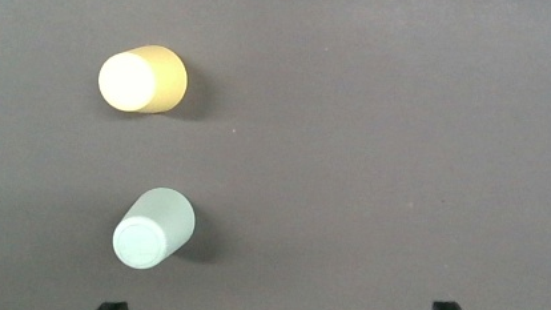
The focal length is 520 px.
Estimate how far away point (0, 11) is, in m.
0.576
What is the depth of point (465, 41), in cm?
57.2
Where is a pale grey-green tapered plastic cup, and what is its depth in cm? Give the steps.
Position in the image: (157, 224)
Edge pixels: (132, 207), (175, 251)
Size in pixels = sqrt((175 - 132)^2 + (251 - 207)^2) = 62 px
True size ≈ 6.5 cm
Depth = focal length * true size / size in pixels = 520 * 6.5 / 62 = 54.5 cm
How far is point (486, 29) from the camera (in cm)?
57.0
